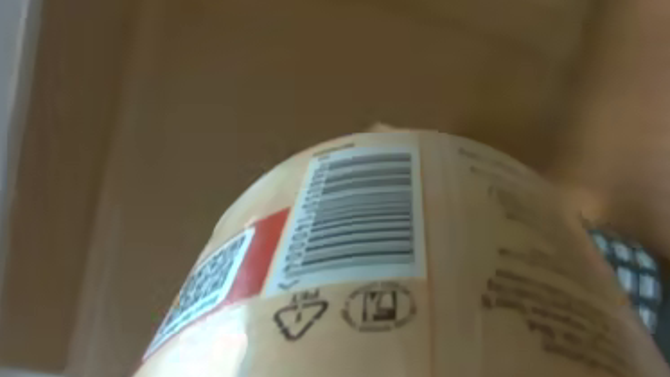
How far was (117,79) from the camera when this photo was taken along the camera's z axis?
83.1cm

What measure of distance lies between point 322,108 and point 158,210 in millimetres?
279

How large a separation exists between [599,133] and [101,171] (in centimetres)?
68.5

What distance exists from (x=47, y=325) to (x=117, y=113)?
13.47 inches

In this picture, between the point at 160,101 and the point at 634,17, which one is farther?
the point at 160,101

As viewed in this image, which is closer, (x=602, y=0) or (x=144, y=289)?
(x=602, y=0)

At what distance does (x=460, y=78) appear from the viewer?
819 mm

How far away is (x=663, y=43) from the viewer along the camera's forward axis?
0.61 m

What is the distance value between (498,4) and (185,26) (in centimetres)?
43.3

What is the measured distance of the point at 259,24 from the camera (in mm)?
806

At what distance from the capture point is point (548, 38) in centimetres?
80.6

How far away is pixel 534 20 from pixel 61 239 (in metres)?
0.75

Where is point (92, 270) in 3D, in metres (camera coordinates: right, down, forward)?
(-0.350, 0.119, 0.903)

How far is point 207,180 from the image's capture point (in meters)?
0.86

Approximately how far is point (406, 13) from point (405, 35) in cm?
3.0

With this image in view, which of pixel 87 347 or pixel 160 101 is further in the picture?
pixel 87 347

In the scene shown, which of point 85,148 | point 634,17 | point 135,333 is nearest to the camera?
point 634,17

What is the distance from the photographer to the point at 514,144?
845 millimetres

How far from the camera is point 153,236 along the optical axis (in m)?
0.89

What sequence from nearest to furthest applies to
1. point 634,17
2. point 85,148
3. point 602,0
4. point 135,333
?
point 634,17, point 602,0, point 85,148, point 135,333

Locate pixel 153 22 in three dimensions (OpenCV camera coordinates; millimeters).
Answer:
(-242, -225, 811)

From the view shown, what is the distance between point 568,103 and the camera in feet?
2.71

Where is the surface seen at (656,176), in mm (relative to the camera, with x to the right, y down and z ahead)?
(334, -12, 569)
